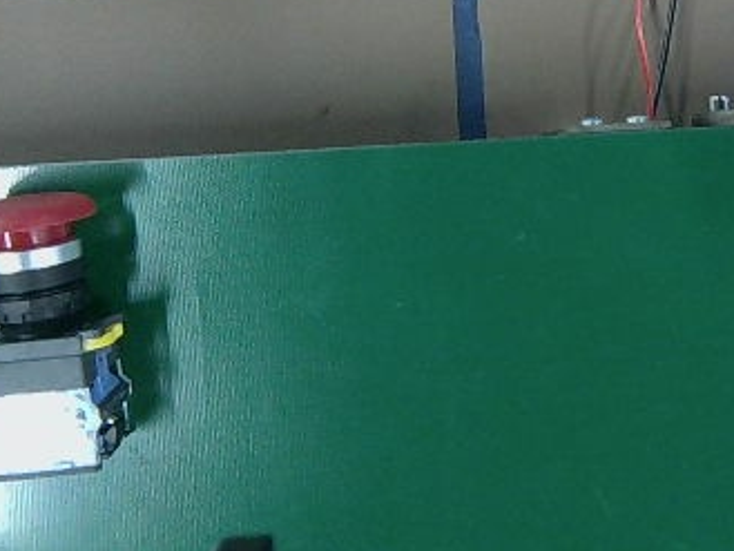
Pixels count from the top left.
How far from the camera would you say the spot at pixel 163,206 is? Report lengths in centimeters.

33.1 centimeters

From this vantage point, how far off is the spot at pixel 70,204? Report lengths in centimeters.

32.7 centimeters

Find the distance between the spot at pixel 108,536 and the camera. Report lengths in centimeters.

34.2 centimeters

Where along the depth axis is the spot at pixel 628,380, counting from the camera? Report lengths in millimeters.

323 millimeters

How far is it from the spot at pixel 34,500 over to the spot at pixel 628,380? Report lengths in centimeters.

18.7 centimeters

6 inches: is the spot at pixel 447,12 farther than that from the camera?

yep

